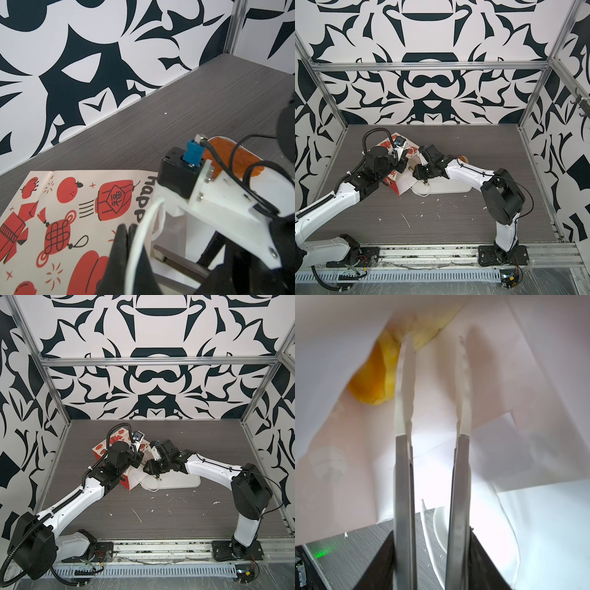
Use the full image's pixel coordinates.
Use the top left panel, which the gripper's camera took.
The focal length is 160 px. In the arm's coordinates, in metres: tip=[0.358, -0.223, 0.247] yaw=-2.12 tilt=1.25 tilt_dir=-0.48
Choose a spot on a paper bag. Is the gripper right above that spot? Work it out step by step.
Paper bag: pixel (37, 254)
Spot straight below the gripper: (152, 285)
Error right in the picture ≈ -0.210 m
Error up in the picture ≈ 0.046 m
Picture right, in the arm's axes = (cos(yaw), sin(yaw)) = (cos(-2.12), sin(-2.12)) = (-0.522, -0.853)
Picture up, in the arm's axes = (-sin(yaw), cos(yaw)) = (0.853, -0.522)
Move = error right × picture right + error up × picture up = -0.210 × (-0.522, -0.853) + 0.046 × (0.853, -0.522) = (0.149, 0.155) m
Goal = tip + move = (0.358, -0.223) + (0.149, 0.155) = (0.507, -0.068) m
Length of the move = √(0.149² + 0.155²) = 0.215 m
Lined up (within 0.02 m)? 0.215 ≥ 0.02, so no
